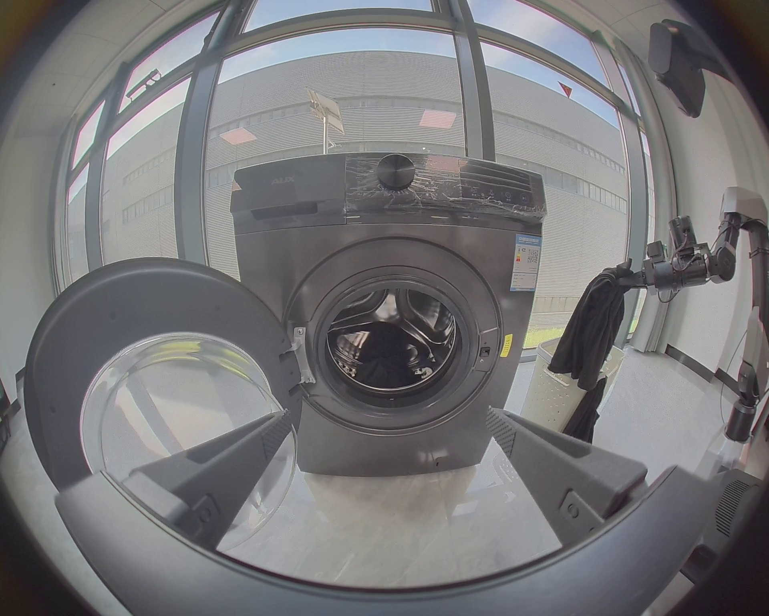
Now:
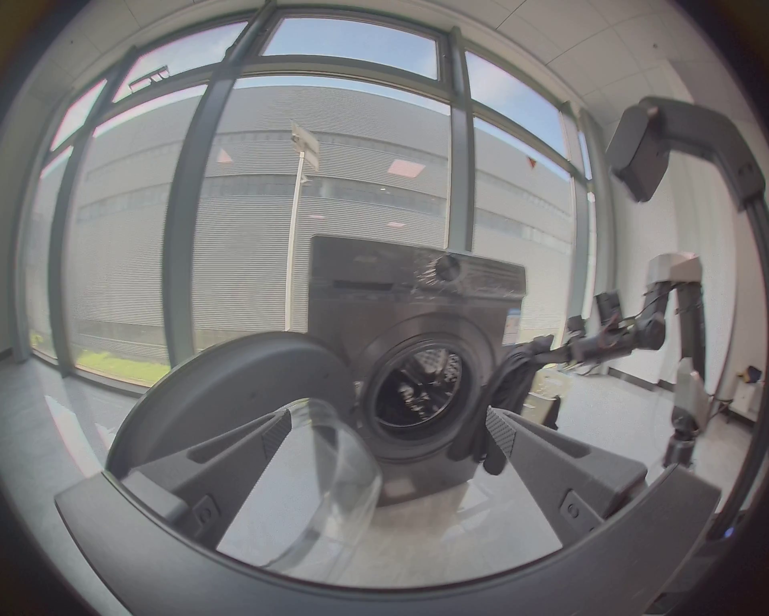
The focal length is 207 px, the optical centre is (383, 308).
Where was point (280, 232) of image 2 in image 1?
hidden
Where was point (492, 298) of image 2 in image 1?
[482, 215]
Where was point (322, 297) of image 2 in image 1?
[247, 232]
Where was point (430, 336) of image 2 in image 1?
[387, 270]
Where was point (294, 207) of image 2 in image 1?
hidden
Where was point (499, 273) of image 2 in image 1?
[491, 179]
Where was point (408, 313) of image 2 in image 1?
[346, 239]
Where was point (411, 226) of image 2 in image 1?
hidden
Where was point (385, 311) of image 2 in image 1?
[315, 238]
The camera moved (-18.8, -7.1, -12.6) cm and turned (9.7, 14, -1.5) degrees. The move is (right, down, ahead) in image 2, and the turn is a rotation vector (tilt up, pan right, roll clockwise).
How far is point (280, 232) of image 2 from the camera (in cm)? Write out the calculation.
Same point in image 1: hidden, so can't triangulate
Depth by eye ≈ 92.4 cm
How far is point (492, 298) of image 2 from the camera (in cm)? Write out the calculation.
Same point in image 1: (482, 215)
Lens distortion: too large to triangulate
Depth by eye ≈ 49.1 cm
